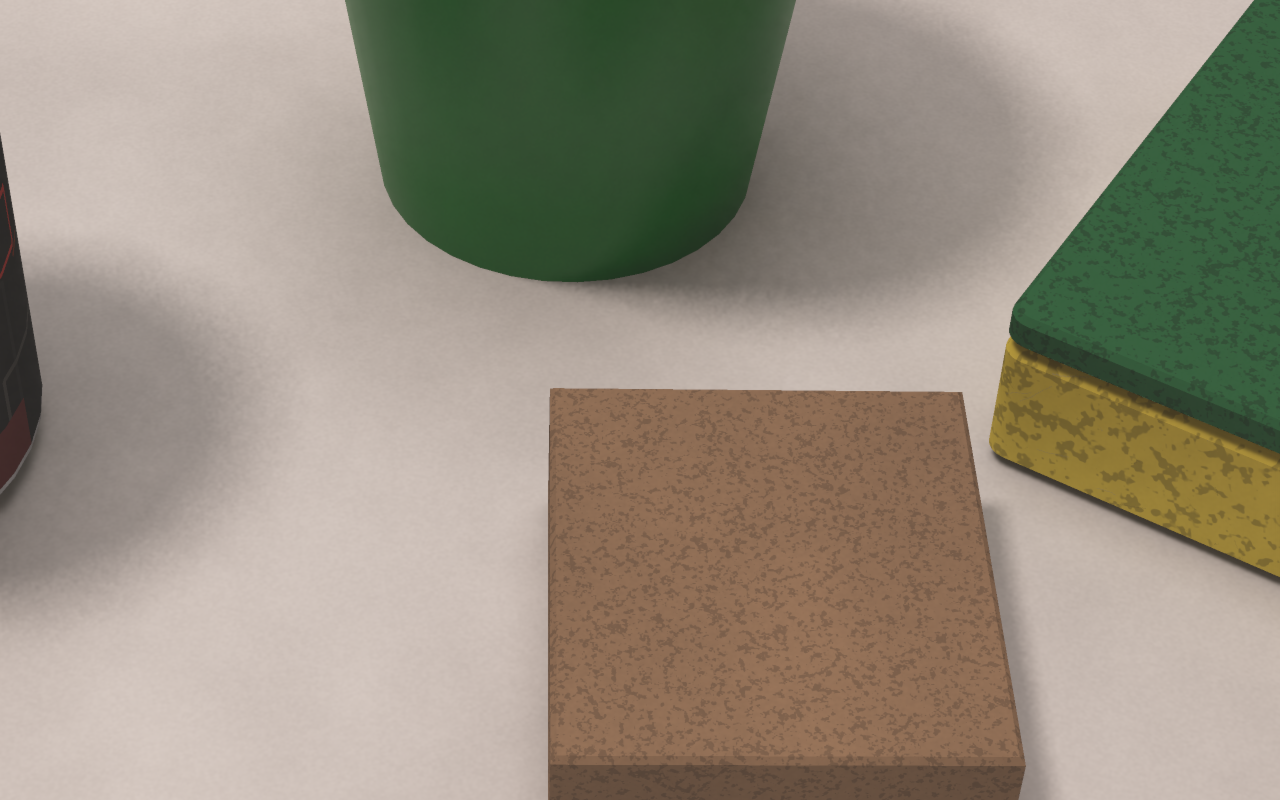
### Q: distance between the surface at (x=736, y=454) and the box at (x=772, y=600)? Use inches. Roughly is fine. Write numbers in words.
one inch

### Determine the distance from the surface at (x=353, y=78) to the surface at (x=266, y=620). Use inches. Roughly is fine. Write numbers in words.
five inches

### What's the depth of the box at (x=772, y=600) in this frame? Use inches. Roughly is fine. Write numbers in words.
fourteen inches

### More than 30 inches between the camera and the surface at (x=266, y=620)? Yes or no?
no

